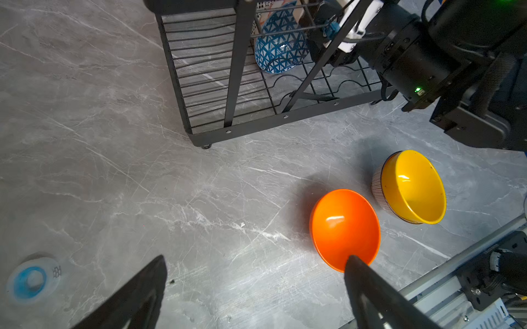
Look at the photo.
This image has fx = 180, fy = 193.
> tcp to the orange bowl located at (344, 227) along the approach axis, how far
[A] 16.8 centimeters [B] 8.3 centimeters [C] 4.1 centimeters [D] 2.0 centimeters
A
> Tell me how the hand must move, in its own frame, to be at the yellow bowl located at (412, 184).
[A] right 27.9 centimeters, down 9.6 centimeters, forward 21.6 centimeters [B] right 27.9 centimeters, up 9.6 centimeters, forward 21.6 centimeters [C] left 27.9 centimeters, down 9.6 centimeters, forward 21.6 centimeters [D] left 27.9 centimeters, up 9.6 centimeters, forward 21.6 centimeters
A
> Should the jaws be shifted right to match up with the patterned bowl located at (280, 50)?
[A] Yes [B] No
A
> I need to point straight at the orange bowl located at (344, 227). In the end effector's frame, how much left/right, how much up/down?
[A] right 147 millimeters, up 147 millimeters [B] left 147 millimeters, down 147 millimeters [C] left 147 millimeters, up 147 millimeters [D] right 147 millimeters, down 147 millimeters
D
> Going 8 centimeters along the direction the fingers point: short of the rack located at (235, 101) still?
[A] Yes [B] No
A
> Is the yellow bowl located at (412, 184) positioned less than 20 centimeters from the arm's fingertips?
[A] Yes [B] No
B
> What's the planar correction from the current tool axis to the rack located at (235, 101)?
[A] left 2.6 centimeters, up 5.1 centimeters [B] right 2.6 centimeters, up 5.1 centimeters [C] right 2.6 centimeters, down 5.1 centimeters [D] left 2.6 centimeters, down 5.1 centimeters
A
